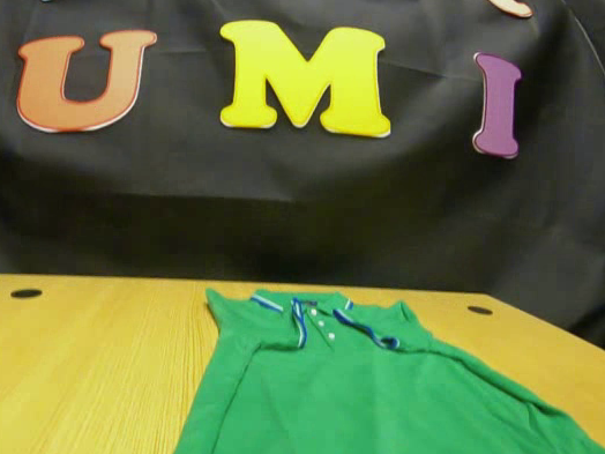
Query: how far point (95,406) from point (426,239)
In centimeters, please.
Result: Around 68.3 centimeters, point to point.
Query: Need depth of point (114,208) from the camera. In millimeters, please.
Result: Point (114,208) sits about 609 millimeters away.
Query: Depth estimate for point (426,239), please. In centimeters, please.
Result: Approximately 74.4 centimeters.
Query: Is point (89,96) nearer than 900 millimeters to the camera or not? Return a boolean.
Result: true
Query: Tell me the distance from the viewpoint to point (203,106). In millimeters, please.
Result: I'd estimate 650 millimeters.
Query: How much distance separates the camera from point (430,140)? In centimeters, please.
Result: The depth is 75.0 centimeters.
